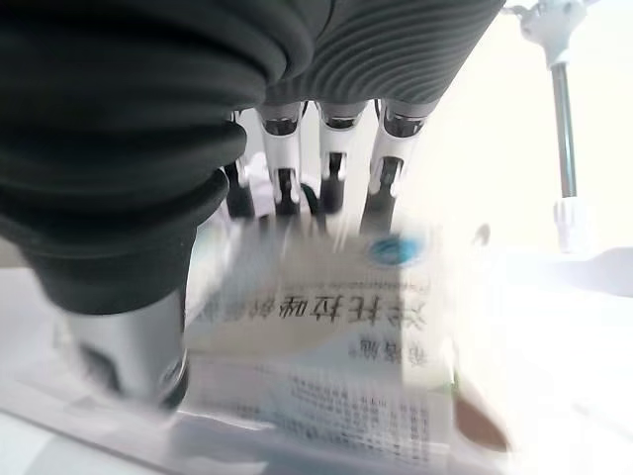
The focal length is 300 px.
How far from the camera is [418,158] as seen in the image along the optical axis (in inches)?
21.94

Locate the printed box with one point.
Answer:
(336,346)
